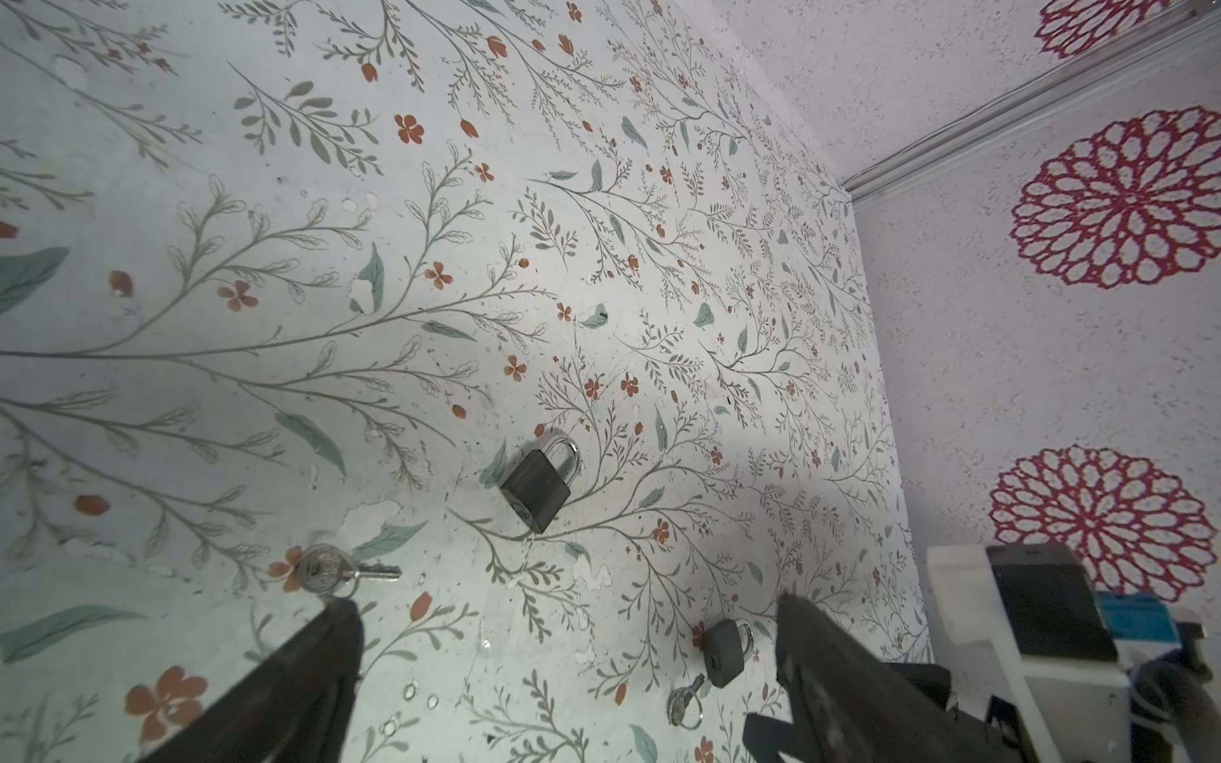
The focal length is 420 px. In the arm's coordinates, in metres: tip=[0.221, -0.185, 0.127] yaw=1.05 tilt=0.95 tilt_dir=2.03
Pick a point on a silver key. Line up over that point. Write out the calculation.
Silver key: at (328, 568)
Spot straight below the gripper: (396, 567)
Offset right in the picture ~ -0.027 m
Offset up in the picture ~ 0.002 m
Picture right, in the arm's axes = (cos(yaw), sin(yaw)) = (cos(1.05), sin(1.05)) = (0.498, 0.867)
Picture up, in the arm's axes = (-sin(yaw), cos(yaw)) = (-0.867, 0.498)
Move = offset right * picture right + offset up * picture up = -0.027 * (0.498, 0.867) + 0.002 * (-0.867, 0.498) = (-0.015, -0.022) m
Target = tip + move = (0.221, -0.185) + (-0.015, -0.022) = (0.206, -0.207) m
Length of the move = sqrt((-0.015)**2 + (-0.022)**2) = 0.027 m
Lined up before the move (within 0.02 m)? 0.027 >= 0.02, so no
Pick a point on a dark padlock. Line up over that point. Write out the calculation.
Dark padlock: at (722, 639)
Spot straight below the gripper: (396, 567)
Offset right in the picture ~ 0.218 m
Offset up in the picture ~ -0.059 m
Picture right, in the arm's axes = (cos(yaw), sin(yaw)) = (cos(1.05), sin(1.05)) = (0.498, 0.867)
Picture up, in the arm's axes = (-sin(yaw), cos(yaw)) = (-0.867, 0.498)
Move = offset right * picture right + offset up * picture up = 0.218 * (0.498, 0.867) + (-0.059) * (-0.867, 0.498) = (0.160, 0.160) m
Target = tip + move = (0.221, -0.185) + (0.160, 0.160) = (0.381, -0.025) m
Length of the move = sqrt(0.160**2 + 0.160**2) = 0.226 m
Lined up before the move (within 0.02 m)? 0.226 >= 0.02, so no
